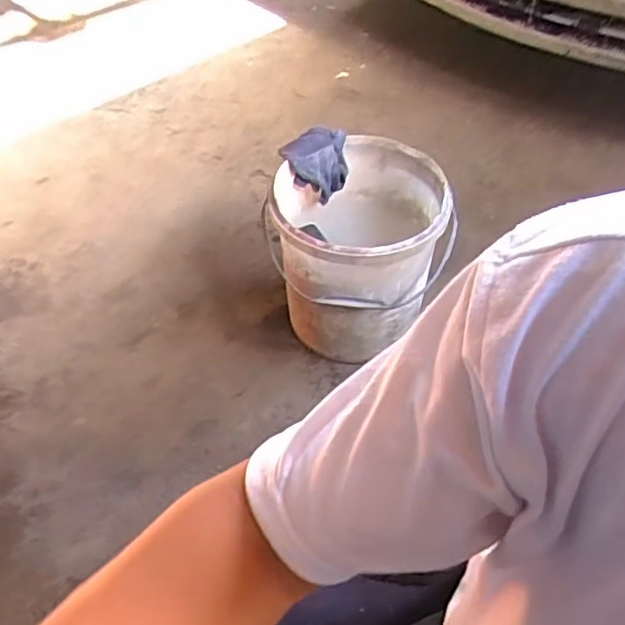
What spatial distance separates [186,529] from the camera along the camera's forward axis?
33.5 centimetres

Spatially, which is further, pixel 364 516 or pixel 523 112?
pixel 523 112

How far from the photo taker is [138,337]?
4.037 ft

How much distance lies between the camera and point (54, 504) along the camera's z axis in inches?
39.28

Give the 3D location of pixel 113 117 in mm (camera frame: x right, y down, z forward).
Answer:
(-550, -538, 1735)

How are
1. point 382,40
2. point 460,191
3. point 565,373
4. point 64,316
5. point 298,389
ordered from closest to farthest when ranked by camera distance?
point 565,373 < point 298,389 < point 64,316 < point 460,191 < point 382,40

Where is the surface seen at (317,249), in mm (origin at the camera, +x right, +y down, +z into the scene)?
(7, -97, 972)

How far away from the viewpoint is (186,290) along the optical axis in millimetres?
1329

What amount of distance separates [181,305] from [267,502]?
101.1 centimetres

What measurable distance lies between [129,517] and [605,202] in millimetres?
852

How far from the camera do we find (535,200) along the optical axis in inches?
61.89

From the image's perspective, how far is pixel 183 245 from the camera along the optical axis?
1452 mm

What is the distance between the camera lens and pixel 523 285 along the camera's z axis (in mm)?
260

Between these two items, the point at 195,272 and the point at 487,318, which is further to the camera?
the point at 195,272

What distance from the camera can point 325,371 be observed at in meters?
1.167

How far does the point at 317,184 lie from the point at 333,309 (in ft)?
0.793

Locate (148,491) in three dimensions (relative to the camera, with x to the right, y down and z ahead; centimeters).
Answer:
(-25.4, 27.7, 97.2)

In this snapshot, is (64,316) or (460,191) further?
(460,191)

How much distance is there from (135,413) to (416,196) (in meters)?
0.639

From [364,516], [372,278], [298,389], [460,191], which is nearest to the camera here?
[364,516]

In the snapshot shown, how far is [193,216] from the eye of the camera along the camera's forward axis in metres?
1.453

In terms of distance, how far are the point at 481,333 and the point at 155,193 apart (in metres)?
1.305

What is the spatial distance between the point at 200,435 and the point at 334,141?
1.835 ft
